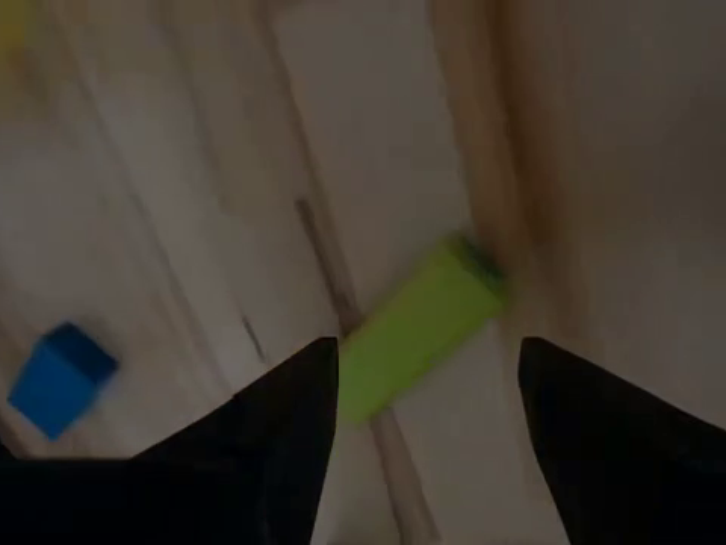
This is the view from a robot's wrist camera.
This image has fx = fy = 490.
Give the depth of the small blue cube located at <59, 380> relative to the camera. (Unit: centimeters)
21.1cm
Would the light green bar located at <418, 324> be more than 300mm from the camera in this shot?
nope
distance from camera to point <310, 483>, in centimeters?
8.2cm
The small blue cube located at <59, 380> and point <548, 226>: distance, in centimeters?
20.4cm
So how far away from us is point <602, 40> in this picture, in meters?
0.103m
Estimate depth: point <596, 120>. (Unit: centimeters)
11.0cm
